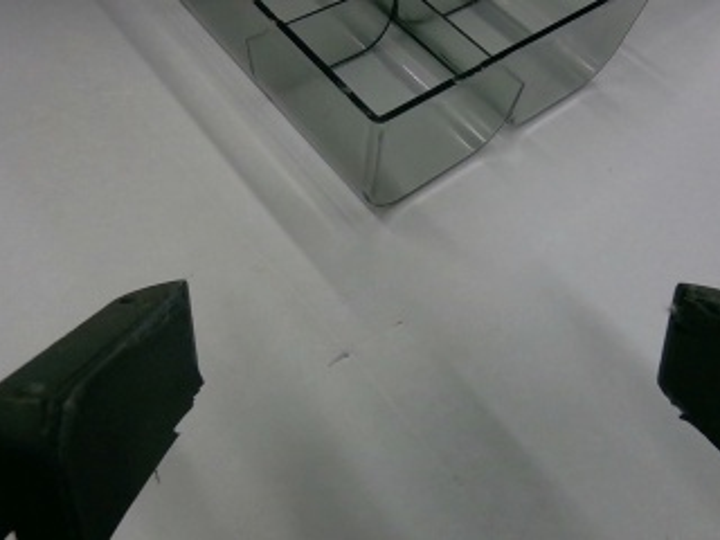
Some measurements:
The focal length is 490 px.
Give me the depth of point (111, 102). Estimated at 17.0 centimeters.
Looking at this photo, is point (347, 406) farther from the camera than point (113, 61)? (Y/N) N
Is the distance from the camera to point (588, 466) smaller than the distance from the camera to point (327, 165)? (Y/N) Y
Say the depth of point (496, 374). Estimated at 13.4 centimeters.
